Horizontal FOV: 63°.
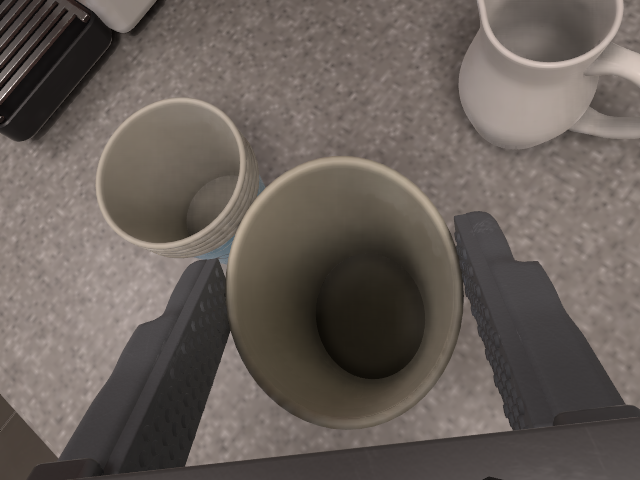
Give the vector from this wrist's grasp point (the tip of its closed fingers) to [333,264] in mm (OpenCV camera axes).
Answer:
(1, 4, 83)

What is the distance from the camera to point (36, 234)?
0.383 meters

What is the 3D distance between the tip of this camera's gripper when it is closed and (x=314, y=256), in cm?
6.1

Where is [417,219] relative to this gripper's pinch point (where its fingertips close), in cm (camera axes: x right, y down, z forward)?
(2.5, -1.4, 0.9)

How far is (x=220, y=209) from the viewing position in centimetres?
33.2

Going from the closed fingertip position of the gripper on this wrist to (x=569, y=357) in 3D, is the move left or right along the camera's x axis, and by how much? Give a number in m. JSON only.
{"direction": "right", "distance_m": 0.037}

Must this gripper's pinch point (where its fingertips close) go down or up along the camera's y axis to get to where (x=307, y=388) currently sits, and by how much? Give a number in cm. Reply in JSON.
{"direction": "down", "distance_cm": 4.0}

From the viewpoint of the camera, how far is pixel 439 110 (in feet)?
1.135

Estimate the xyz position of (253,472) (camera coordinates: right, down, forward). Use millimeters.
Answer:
(-9, 30, 67)

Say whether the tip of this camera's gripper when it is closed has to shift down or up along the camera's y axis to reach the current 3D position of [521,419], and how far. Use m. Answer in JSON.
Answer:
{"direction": "down", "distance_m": 0.022}

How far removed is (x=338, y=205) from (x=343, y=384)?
0.068 metres

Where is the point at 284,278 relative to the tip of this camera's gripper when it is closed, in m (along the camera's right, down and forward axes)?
(-0.019, 0.007, 0.041)

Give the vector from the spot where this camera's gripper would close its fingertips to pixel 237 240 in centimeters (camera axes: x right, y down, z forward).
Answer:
(-3.0, -0.7, 0.2)

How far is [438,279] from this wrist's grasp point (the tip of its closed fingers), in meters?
0.038

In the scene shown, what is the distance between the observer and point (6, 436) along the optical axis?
1.331 metres

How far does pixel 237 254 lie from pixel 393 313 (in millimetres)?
98

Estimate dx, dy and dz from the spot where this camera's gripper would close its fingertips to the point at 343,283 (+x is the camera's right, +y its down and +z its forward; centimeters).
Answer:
(0.5, 1.2, 8.4)

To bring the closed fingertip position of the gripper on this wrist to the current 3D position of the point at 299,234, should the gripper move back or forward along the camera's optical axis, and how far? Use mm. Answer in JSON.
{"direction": "forward", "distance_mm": 37}

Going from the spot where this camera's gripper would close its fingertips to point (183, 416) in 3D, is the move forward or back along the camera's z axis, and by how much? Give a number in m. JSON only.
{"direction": "back", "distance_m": 0.038}

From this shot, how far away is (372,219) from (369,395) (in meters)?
0.064
